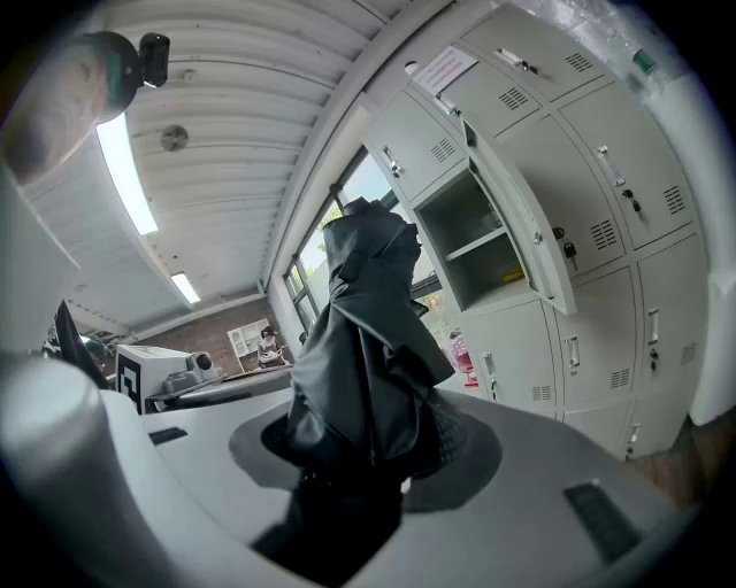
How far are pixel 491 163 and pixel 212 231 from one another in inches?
114.95

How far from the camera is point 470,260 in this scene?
840 mm

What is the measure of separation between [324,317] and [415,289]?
1.473 metres

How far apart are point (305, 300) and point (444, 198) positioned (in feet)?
10.497

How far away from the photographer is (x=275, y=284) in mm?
3565

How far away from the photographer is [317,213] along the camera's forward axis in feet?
7.388

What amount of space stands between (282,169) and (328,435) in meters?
2.369

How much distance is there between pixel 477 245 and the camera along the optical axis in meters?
0.520

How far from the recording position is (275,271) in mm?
3385

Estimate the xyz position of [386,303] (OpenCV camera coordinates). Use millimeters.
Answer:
(11, 4, 94)

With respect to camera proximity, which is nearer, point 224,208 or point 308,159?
point 308,159

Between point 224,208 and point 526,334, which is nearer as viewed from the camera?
point 526,334

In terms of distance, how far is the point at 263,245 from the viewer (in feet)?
9.263

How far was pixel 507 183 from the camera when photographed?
0.255 meters

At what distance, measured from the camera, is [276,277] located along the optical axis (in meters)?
3.624

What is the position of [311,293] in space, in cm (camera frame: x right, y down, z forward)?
(-101.0, -5.0, 303.4)

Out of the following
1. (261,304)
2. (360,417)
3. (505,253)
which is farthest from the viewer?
(261,304)

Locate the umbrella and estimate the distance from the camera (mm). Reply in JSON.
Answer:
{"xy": [365, 345], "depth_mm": 82}
